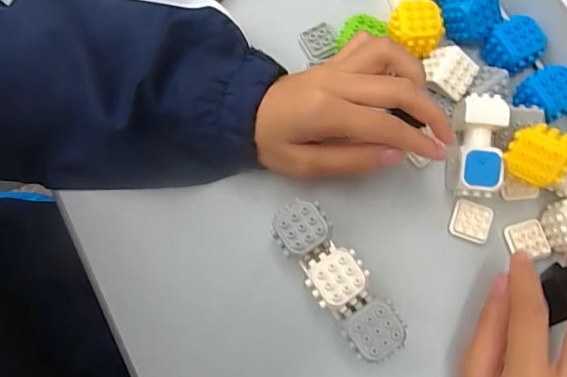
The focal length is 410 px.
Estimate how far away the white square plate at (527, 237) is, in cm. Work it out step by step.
Opposite edges: (519, 222), (535, 259)
True size ≈ 2.9 cm
Apparent size = √((535 − 519)² + (259 − 222)²) = 40 px
Depth = focal length × true size ÷ apparent size = 410 × 2.9 ÷ 40 = 29.7 cm
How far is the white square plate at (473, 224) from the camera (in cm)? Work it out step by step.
Opposite edges: (451, 215), (490, 228)
True size ≈ 3.0 cm
Apparent size = √((490 − 451)² + (228 − 215)²) = 41 px
Depth = focal length × true size ÷ apparent size = 410 × 3.0 ÷ 41 = 30.0 cm
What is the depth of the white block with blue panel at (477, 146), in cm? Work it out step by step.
Opposite edges: (484, 93), (473, 197)
True size ≈ 7.4 cm
Apparent size = √((484 − 473)² + (197 − 93)²) = 105 px
Depth = focal length × true size ÷ apparent size = 410 × 7.4 ÷ 105 = 28.9 cm
